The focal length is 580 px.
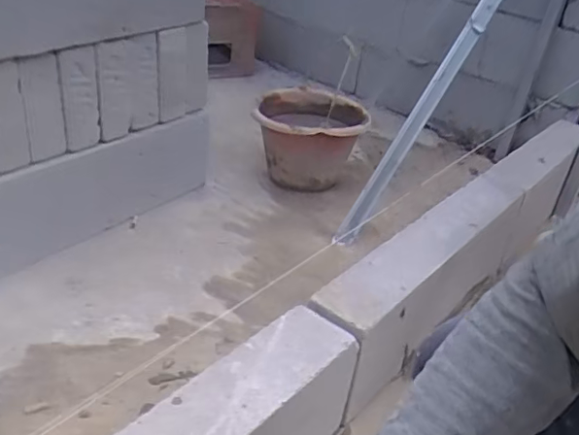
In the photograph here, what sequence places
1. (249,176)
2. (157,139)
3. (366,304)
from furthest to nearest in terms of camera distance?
1. (249,176)
2. (157,139)
3. (366,304)

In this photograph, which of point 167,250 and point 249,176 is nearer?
point 167,250

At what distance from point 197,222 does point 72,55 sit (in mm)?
466

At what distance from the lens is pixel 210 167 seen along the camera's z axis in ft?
4.982

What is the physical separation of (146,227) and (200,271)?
204 mm

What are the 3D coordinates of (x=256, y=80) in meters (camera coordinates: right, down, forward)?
(-0.130, -0.549, 2.311)

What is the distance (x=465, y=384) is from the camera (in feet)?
1.271

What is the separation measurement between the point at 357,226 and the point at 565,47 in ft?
3.071

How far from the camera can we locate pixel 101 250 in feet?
3.987

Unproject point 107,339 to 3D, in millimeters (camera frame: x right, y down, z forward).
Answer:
(-316, 212, 1005)

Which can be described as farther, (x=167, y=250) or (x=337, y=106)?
(x=337, y=106)

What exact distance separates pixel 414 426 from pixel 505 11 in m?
1.540

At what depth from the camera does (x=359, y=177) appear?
1.705 metres

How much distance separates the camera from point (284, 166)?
60.08 inches

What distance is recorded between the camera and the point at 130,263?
119.1cm

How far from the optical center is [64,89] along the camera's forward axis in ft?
3.479

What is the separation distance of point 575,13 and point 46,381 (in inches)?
66.23

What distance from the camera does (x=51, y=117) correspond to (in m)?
1.059

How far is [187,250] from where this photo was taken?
1.236 m

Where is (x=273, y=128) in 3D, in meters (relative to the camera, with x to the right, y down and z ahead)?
(-0.040, -0.222, 1.443)

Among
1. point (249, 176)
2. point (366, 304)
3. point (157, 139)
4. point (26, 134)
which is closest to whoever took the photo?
point (366, 304)

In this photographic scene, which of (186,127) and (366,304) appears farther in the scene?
(186,127)

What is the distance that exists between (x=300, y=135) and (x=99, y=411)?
2.699 ft
